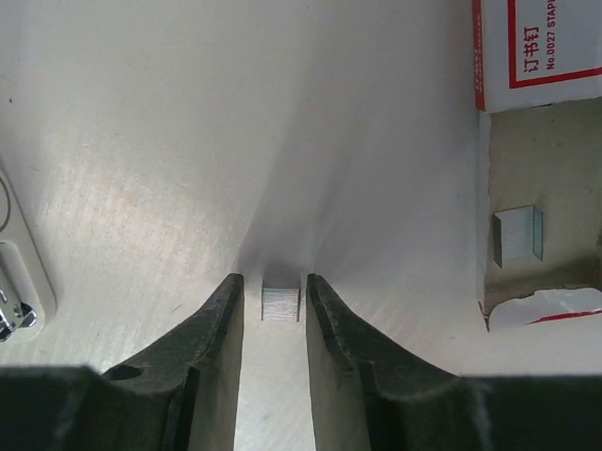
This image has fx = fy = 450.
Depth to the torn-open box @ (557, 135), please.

0.130 m

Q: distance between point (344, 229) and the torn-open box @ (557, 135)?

0.066 m

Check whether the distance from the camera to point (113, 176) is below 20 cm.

Yes

